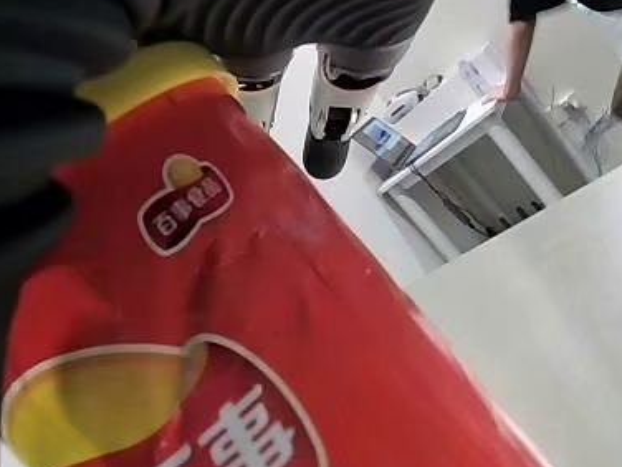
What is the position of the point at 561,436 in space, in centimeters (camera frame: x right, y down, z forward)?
(13.3, 11.1, 31.2)

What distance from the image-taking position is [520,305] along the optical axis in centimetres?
47.1

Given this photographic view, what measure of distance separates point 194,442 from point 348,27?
0.226 feet

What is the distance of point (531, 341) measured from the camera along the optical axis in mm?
413

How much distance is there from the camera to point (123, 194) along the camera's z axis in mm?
78

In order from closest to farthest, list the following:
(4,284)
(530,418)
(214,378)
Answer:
(4,284)
(214,378)
(530,418)

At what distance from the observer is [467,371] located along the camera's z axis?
0.095 metres

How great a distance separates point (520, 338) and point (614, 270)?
0.265 feet

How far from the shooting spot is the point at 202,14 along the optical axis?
0.077 m

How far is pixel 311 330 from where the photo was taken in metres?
0.080

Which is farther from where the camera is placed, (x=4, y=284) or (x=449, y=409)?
(x=449, y=409)

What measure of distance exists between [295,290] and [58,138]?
0.041 m

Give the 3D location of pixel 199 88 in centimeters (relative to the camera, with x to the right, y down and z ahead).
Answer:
(-1.8, -2.4, 8.5)

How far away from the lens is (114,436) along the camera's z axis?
0.075 metres

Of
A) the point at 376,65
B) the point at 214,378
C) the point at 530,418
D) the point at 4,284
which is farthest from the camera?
the point at 530,418

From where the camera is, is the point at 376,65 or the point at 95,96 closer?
the point at 95,96

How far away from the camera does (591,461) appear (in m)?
0.285

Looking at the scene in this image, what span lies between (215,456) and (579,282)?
1.411 ft

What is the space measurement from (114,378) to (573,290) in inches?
16.85

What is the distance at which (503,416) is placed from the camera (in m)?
0.093

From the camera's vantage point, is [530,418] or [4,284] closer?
[4,284]

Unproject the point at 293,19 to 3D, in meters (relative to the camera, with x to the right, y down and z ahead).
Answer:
(-0.003, -0.032, 0.082)

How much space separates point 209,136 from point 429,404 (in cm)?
5.4
